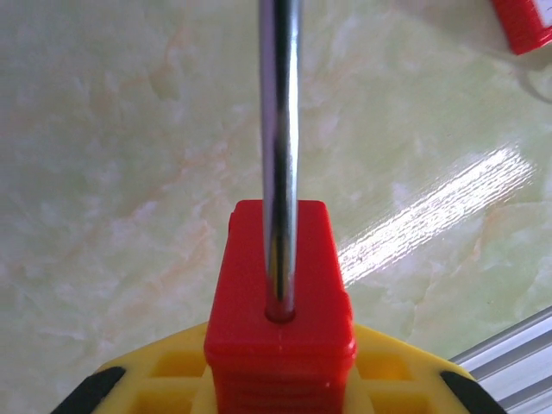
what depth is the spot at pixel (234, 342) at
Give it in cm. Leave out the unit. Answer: 4.9
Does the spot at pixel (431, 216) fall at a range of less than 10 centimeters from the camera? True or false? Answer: False.
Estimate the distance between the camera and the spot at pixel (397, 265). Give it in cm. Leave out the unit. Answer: 20.7
